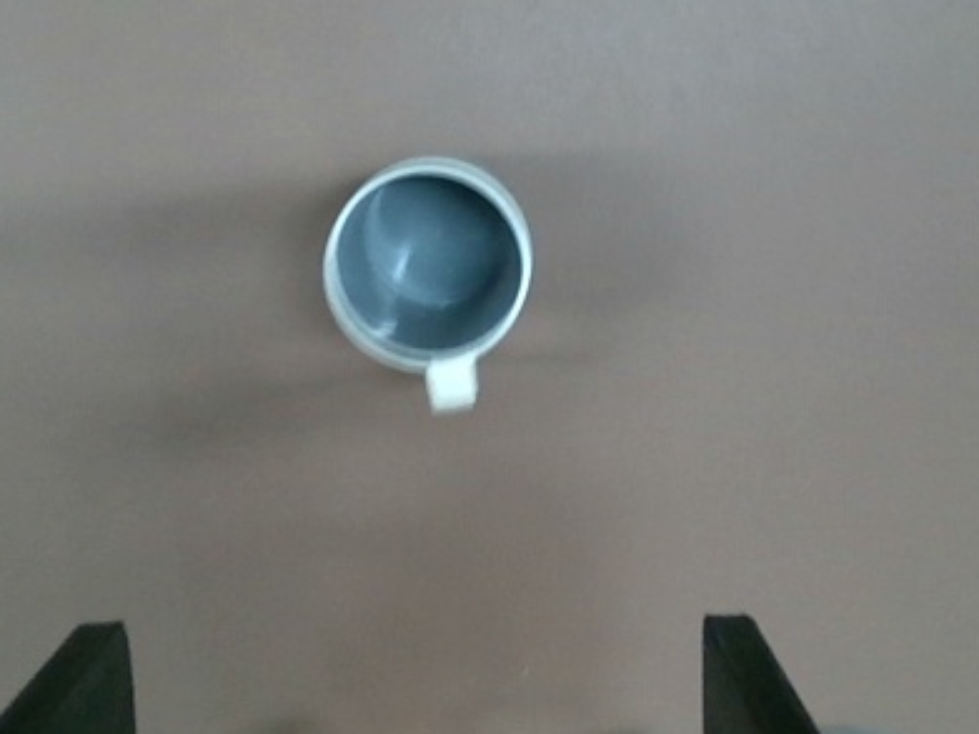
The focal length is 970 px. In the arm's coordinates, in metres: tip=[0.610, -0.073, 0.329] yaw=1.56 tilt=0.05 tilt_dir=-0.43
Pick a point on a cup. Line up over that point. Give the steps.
Cup: at (429, 251)
Going straight down, the gripper lands at: (467, 297)
Offset right in the picture ≈ -0.018 m
Offset up in the picture ≈ 0.022 m
Picture right, in the arm's axes = (cos(yaw), sin(yaw)) = (cos(1.56), sin(1.56)) = (0.011, 1.000)
Picture up, in the arm's axes = (-sin(yaw), cos(yaw)) = (-1.000, 0.011)
Move = offset right · picture right + offset up · picture up = -0.018 · (0.011, 1.000) + 0.022 · (-1.000, 0.011) = (-0.022, -0.018) m
Goal = tip + move = (0.610, -0.073) + (-0.022, -0.018) = (0.588, -0.091) m
Length of the move = √((-0.022)² + (-0.018)²) = 0.028 m
Lined up before the move (within 0.02 m)? 0.028 ≥ 0.02, so no
